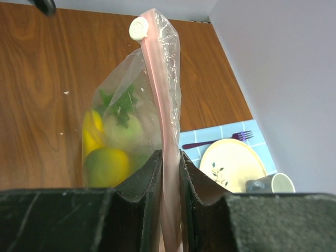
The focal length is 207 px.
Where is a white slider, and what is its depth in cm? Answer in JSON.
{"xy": [139, 27], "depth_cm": 13.7}
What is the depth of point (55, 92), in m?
0.408
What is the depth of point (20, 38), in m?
0.417
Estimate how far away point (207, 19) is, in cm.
71.6
